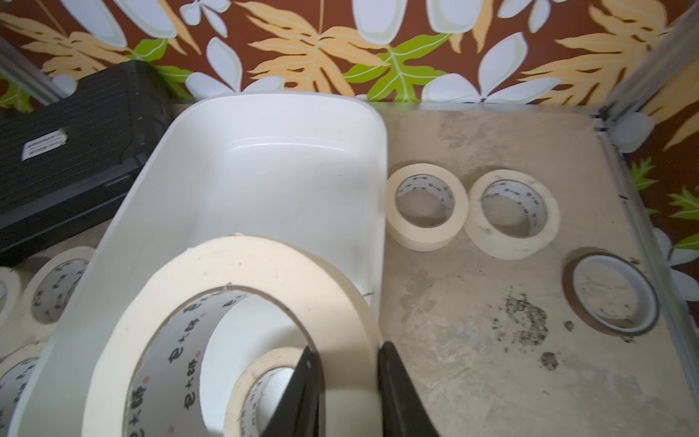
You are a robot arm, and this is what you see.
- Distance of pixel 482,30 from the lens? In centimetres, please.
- Roughly 38.1 cm from the viewpoint.
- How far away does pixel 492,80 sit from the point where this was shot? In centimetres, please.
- It's about 44.6 cm away.
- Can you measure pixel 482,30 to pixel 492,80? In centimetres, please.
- The distance is about 9.2 cm.
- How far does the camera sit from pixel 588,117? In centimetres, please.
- Estimated at 42.5 cm.
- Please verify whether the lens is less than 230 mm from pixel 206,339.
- Yes
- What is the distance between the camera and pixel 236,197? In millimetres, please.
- Depth: 409 mm.
